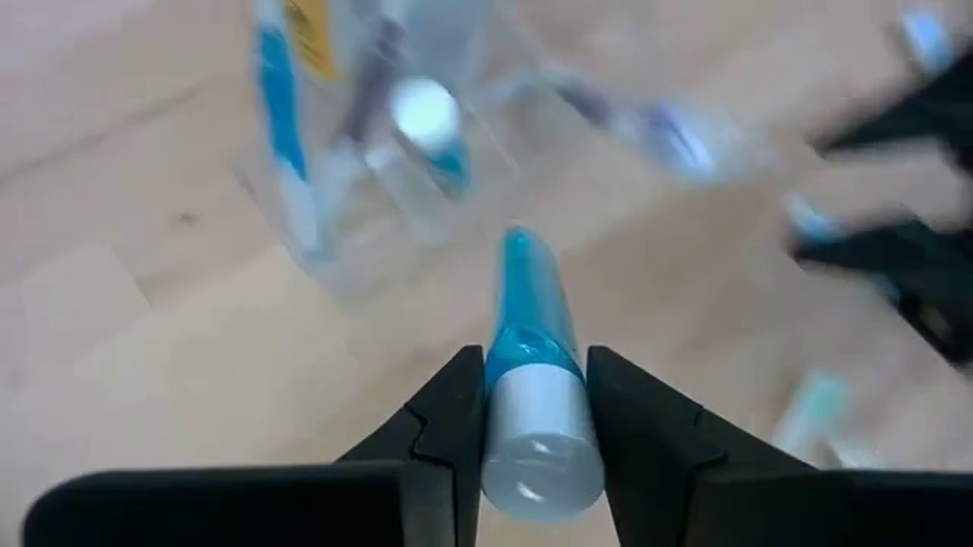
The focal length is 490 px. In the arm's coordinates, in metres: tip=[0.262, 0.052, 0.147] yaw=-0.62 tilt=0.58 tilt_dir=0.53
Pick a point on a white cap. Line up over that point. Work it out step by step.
White cap: at (541, 432)
Where the gripper would land: (536, 364)
Gap right in the picture ≈ -0.010 m
Gap up in the picture ≈ -0.011 m
Picture right, in the arm's axes = (cos(yaw), sin(yaw)) = (cos(-0.62), sin(-0.62)) = (0.814, -0.581)
Picture up, in the arm's axes = (-sin(yaw), cos(yaw)) = (0.581, 0.814)
Move = gap right * picture right + gap up * picture up = -0.010 * (0.814, -0.581) + (-0.011) * (0.581, 0.814) = (-0.015, -0.003) m
New position = tip + move = (0.262, 0.052) + (-0.015, -0.003) = (0.247, 0.049) m
Length of the move = sqrt((-0.015)^2 + (-0.003)^2) = 0.015 m
Lined up to begin with (within 0.02 m)? 0.015 < 0.02, so yes
